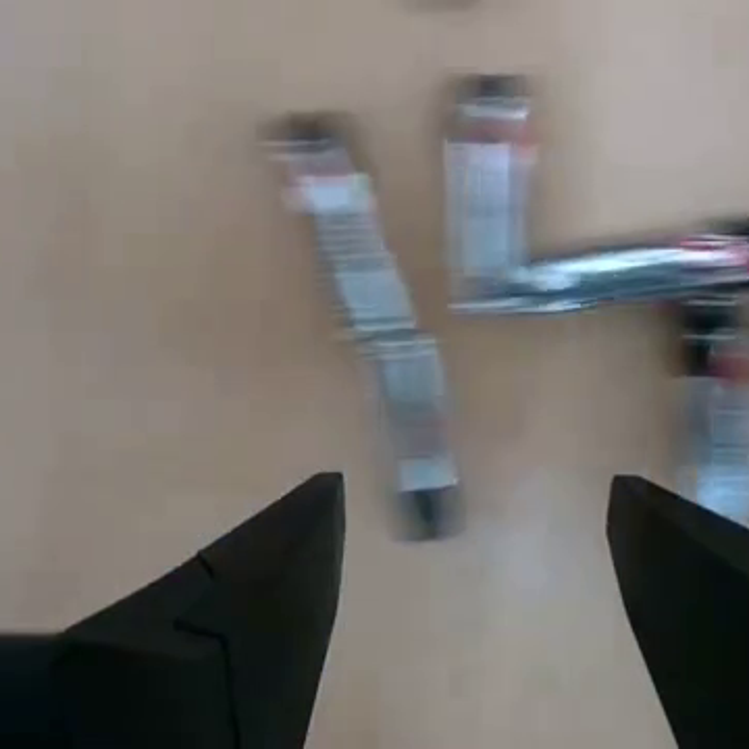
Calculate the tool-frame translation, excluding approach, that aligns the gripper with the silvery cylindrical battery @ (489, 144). It's 0.1 inches right and 2.1 inches up.
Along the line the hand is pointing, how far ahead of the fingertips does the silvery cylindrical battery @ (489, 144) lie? Roughly 1.5 inches ahead of the tips.
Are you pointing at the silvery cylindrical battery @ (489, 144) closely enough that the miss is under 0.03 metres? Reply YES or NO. NO
